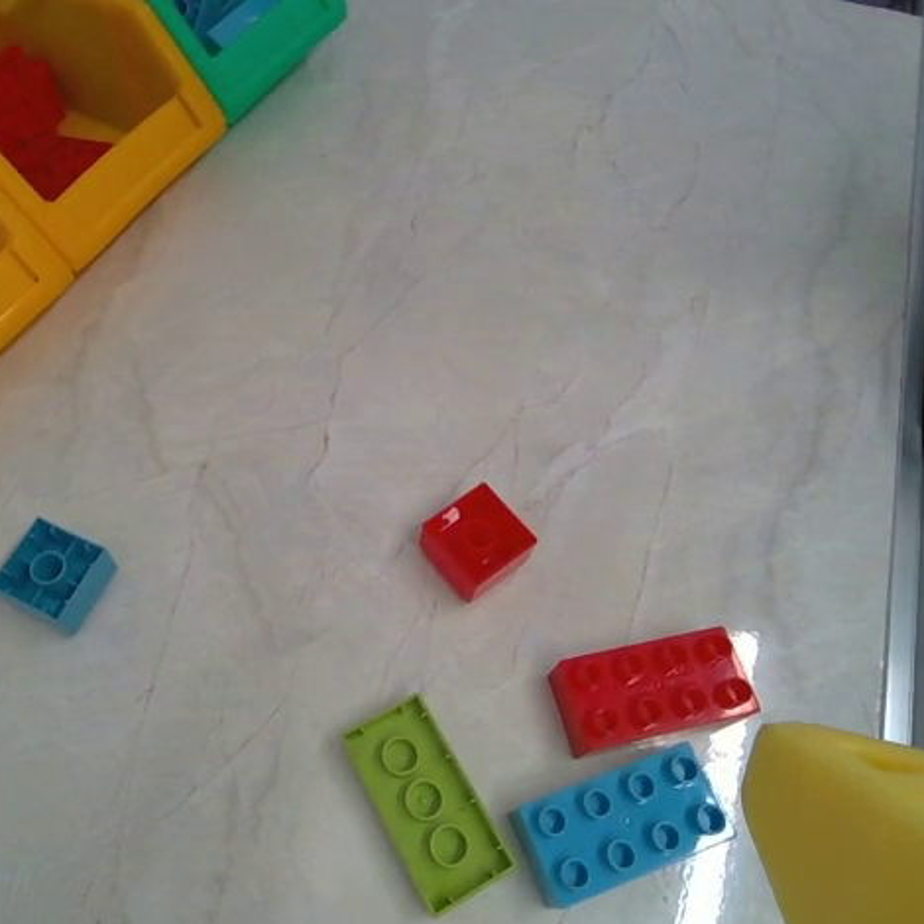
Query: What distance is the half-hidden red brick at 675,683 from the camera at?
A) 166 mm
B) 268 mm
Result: B)
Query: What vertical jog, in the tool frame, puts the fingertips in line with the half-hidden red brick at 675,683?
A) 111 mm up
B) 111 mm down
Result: B)
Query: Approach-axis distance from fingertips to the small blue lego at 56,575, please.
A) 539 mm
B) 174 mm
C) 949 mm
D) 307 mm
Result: B)
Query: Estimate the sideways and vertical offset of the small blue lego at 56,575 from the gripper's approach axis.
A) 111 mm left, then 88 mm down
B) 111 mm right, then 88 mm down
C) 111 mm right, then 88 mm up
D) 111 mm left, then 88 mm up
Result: A)
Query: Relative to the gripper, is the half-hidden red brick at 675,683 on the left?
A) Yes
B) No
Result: B)
